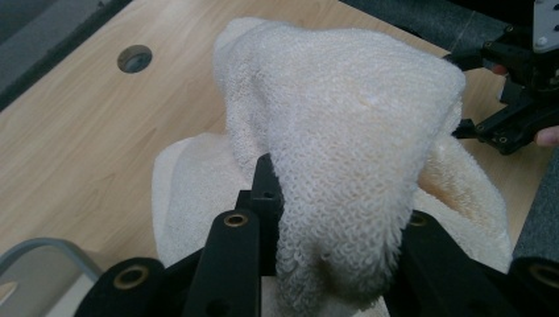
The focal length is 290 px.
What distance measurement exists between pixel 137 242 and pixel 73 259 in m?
0.09

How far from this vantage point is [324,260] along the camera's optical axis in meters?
0.07

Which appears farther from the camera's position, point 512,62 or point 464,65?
point 464,65

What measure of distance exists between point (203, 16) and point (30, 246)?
13.88 inches

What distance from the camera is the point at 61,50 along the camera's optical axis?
1206 mm

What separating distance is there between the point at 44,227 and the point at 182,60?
261 mm

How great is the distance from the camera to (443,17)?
46.62 inches

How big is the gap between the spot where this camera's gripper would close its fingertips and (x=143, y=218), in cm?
26.6

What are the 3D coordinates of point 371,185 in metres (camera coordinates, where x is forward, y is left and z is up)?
(0.071, -0.023, -0.007)

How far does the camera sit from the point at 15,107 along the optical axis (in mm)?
373

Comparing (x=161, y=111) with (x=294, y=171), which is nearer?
(x=294, y=171)

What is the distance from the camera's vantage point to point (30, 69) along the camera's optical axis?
1.15 m

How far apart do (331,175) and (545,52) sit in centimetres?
29.4

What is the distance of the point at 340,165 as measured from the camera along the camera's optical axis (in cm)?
7.5

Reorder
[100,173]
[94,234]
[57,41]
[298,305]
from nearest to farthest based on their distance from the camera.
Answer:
[298,305], [94,234], [100,173], [57,41]

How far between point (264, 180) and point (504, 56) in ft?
1.04

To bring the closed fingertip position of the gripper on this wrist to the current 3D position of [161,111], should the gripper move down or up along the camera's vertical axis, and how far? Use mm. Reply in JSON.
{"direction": "up", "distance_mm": 68}

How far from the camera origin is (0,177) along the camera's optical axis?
0.34 meters

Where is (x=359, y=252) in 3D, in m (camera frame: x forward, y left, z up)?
(0.068, -0.019, -0.022)

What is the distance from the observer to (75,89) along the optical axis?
0.38m

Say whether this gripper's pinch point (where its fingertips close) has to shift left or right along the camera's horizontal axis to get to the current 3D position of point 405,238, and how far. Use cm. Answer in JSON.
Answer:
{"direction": "right", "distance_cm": 2.0}

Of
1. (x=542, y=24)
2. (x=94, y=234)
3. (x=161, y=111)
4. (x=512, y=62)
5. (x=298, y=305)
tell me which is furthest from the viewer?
(x=161, y=111)

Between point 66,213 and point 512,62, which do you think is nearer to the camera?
point 512,62

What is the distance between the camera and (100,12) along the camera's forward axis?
1238 mm

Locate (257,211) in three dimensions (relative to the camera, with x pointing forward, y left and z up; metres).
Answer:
(0.080, 0.006, -0.015)

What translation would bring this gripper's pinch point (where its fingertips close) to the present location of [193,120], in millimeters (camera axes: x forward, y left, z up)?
(246, 118, 55)

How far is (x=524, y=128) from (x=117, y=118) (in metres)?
0.44
